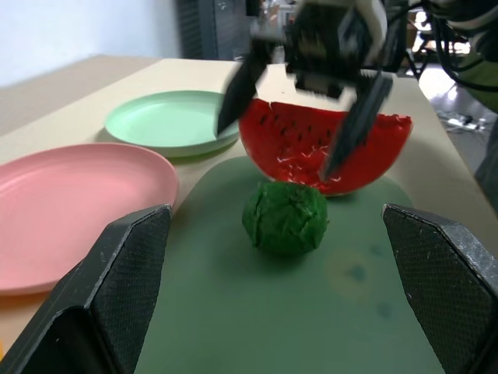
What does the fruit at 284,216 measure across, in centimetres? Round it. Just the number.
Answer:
6
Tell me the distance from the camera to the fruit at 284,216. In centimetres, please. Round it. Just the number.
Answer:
20
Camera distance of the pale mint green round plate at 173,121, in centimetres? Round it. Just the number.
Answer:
45
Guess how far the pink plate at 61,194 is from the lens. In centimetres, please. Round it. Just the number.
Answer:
30
